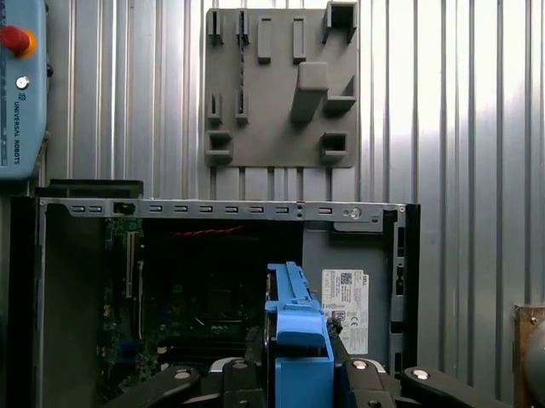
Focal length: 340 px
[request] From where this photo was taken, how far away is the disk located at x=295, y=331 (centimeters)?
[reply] Its depth is about 12 cm.
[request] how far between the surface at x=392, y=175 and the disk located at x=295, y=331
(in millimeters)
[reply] My estimate is 384 mm.
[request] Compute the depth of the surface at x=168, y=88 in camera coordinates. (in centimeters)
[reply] Depth: 46 cm.
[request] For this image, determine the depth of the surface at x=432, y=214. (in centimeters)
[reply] I'd say 46 cm.
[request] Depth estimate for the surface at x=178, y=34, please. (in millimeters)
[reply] That's 465 mm.
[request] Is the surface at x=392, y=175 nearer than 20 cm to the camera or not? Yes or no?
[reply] No.
